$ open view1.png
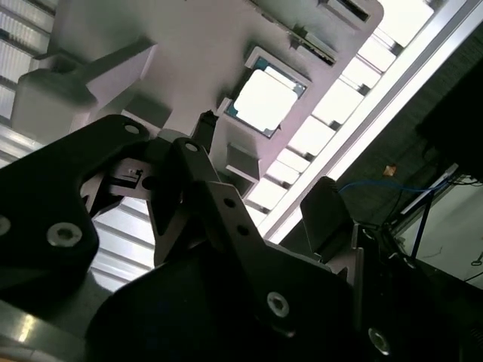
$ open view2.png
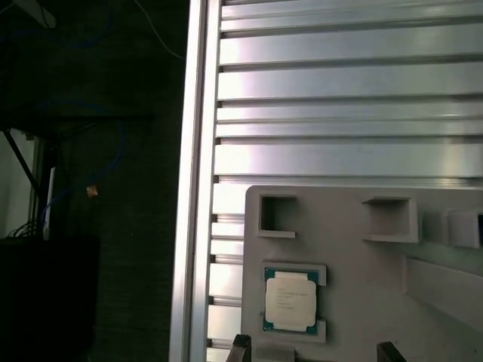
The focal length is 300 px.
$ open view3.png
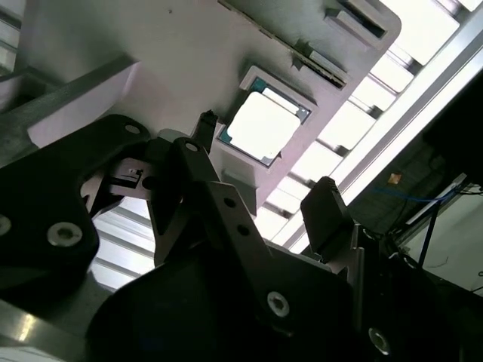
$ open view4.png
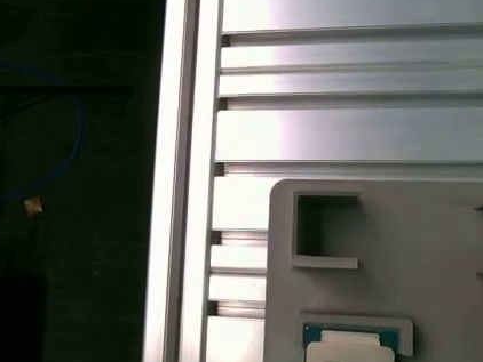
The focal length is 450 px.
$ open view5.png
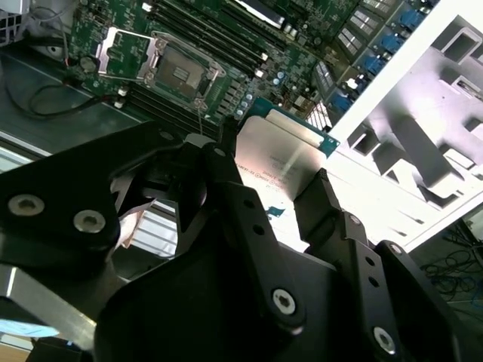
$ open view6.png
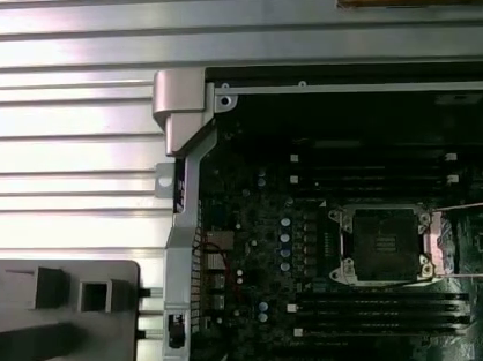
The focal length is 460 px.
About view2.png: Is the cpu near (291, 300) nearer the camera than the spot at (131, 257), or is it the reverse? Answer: The cpu near (291, 300).
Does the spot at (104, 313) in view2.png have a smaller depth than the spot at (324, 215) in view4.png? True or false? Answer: False.
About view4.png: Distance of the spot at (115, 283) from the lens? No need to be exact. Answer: Approximately 1054 millimetres.
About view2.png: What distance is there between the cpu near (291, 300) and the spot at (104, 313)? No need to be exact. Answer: Approximately 1038 millimetres.
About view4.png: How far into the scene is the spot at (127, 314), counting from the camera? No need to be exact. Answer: Approximately 1039 millimetres.
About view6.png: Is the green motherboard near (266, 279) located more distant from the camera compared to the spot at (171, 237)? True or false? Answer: True.
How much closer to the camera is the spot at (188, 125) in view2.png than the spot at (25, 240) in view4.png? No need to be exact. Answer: 799 millimetres.
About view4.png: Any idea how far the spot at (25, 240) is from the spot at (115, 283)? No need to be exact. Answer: Approximately 245 millimetres.
